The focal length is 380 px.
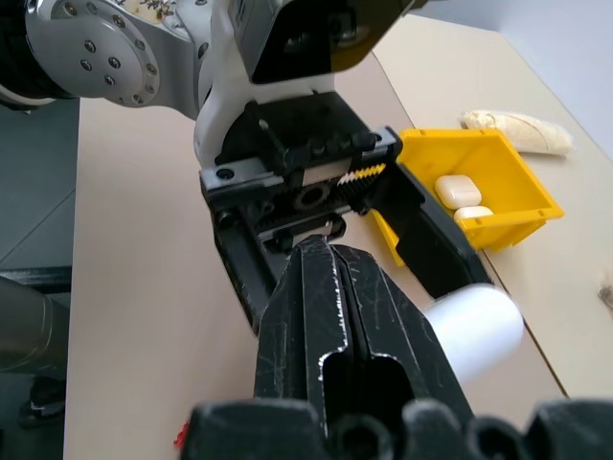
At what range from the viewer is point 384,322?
6.3 cm

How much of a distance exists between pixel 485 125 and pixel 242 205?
478 millimetres

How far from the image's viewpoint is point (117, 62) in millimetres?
182

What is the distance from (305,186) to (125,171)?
0.243m

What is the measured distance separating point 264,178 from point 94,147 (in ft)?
0.868

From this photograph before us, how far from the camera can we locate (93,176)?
12.29 inches

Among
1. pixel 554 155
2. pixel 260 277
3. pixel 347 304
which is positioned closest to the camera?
pixel 347 304

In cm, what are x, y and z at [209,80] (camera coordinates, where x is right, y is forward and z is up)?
(-3.8, 15.7, 6.2)

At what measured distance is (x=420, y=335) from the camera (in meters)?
0.062

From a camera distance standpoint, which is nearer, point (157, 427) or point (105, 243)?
point (157, 427)

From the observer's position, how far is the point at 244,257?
12.8 centimetres

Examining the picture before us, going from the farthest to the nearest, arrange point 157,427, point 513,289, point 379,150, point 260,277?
point 513,289, point 157,427, point 379,150, point 260,277

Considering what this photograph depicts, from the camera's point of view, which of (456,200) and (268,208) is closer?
(268,208)

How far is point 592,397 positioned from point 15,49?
1.630ft

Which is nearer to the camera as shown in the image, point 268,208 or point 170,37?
point 268,208

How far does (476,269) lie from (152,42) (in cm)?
16.9

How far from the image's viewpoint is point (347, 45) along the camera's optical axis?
4.44 inches

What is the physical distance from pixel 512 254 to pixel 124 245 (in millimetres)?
388

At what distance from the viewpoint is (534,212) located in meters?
0.347

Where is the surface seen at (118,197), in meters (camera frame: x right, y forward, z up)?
(-0.149, 0.309, 0.025)

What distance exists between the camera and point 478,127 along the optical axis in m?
0.507

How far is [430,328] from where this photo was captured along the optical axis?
64 mm

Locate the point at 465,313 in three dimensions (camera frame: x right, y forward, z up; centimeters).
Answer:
(4.5, 10.3, -2.3)
